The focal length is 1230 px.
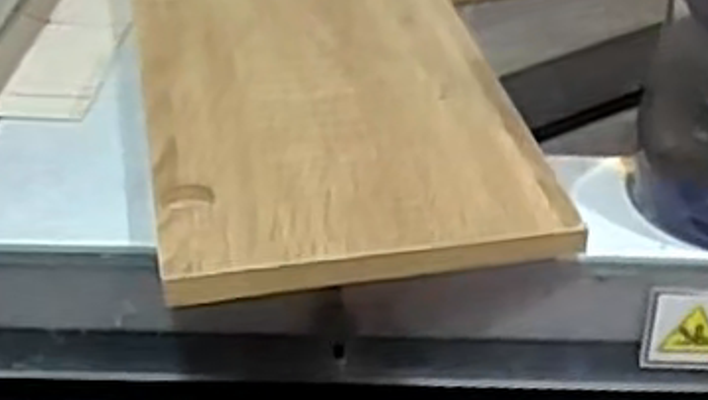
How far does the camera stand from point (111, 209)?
637 mm

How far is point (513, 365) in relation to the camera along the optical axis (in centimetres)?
63.1

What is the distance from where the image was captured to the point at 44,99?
733mm

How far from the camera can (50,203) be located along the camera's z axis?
64.2 centimetres

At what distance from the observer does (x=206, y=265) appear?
54.7 cm

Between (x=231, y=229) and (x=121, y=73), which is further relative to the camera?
(x=121, y=73)

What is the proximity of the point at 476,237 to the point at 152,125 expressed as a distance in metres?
0.193

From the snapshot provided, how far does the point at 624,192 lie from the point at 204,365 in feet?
0.783

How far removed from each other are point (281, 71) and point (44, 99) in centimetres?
14.6

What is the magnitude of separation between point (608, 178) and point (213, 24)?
0.840ft

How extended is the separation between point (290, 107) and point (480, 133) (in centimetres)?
10.4

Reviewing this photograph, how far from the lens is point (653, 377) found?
62.5cm

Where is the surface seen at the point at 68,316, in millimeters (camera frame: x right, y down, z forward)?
(-145, 59, 624)

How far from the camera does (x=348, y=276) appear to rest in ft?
1.832

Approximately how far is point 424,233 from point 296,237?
5.9 cm

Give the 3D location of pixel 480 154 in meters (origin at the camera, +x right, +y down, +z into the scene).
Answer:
(0.064, -0.023, 0.620)

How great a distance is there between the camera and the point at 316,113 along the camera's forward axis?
2.166 ft

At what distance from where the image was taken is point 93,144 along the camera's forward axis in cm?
69.1

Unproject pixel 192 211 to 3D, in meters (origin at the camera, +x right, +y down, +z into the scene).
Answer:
(-0.076, 0.006, 0.582)
